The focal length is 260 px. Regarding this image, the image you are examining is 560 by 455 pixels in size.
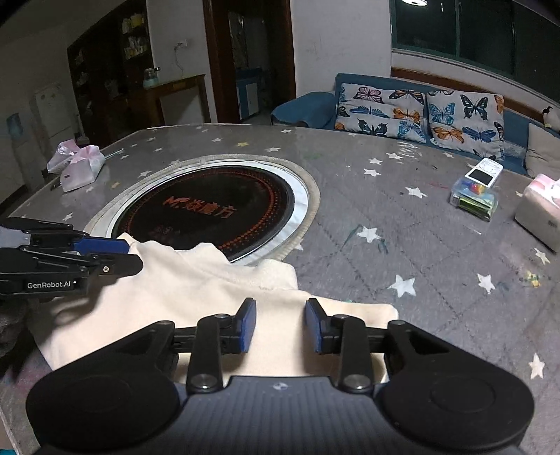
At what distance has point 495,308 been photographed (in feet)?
0.519

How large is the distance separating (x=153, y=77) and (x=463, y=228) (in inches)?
118.64

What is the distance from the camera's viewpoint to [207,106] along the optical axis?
92.23 inches

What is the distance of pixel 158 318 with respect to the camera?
0.531ft

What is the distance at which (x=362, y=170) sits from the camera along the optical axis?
1.159ft

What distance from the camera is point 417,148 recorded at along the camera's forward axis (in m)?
0.428

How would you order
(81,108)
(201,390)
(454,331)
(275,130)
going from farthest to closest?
(81,108) > (275,130) > (454,331) > (201,390)

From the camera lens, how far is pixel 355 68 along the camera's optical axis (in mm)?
1620

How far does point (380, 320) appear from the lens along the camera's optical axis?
0.149 metres

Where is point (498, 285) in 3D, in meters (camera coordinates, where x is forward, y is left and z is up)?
(0.175, -0.203, -0.040)

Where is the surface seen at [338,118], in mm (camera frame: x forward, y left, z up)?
(1549, -391, 822)

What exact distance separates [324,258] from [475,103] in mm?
1889

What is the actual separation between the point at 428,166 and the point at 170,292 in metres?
0.411

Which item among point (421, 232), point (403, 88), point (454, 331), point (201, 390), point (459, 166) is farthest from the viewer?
point (403, 88)

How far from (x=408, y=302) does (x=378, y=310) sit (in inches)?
1.61

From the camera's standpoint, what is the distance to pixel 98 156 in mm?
466

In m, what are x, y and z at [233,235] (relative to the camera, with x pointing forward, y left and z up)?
(0.265, 0.047, 0.007)

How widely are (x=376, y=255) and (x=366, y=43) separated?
2.041 meters

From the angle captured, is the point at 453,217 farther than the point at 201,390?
Yes

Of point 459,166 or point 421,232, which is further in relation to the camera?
point 459,166

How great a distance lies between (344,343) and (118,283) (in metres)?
0.197

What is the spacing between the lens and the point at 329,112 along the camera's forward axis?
5.034ft
